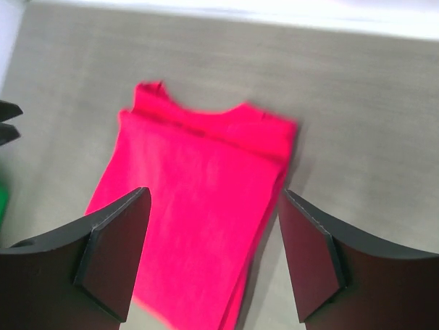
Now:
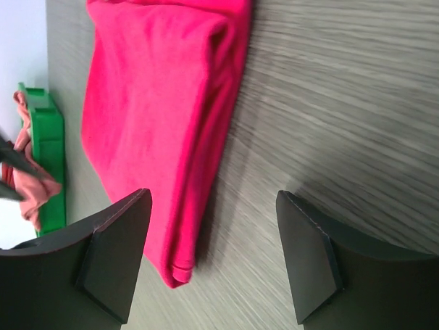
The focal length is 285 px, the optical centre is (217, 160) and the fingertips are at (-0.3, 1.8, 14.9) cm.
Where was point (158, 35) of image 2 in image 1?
[207, 160]
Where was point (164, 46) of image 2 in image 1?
[213, 169]
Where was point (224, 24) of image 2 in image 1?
[281, 171]
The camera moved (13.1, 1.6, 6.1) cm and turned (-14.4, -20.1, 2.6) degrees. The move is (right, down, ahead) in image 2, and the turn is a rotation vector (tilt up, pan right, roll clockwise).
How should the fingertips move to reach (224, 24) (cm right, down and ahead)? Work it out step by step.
Match in image 1: (281, 171)
Lens distortion: small
With the camera's turn undone = (281, 171) rotated by (14.4, 20.1, -2.6) degrees = (403, 87)
Disparity in x = 403 − 224 = 179 px
Pixels from centre = 403 − 217 = 186 px
Depth = (focal length × move right − pixels from centre × move ahead) ÷ disparity = (285 × 13.1 − 186 × 6.1) ÷ 179 = (3733.5 − 1134.6) ÷ 179 = 2598.9 ÷ 179 = 14.5 cm
Right of the camera = (x − centre x) × depth ÷ focal length = (224 − 217) × 14.5 ÷ 285 = 0.4 cm
Down from the camera = (y − centre y) × depth ÷ focal length = (24 − 160) × 14.5 ÷ 285 = -6.9 cm
From the fingertips = (right, down, depth) − fingertips = (0.4, -6.9, 14.5) − (-0.3, 1.8, 14.9) = (0.7, -8.7, -0.4) cm
Between the fingers? no
